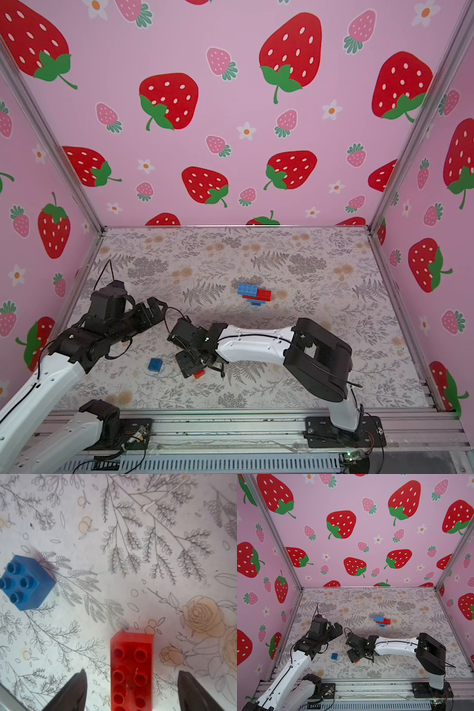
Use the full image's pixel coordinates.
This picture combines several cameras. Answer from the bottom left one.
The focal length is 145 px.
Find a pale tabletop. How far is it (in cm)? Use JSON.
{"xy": [217, 530], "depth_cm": 10.4}
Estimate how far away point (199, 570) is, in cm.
10.8
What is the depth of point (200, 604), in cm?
11.0
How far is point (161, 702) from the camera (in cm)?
12.2
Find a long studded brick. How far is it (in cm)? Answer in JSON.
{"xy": [131, 681], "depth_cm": 10.5}
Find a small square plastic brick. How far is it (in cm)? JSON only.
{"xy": [25, 582], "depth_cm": 11.8}
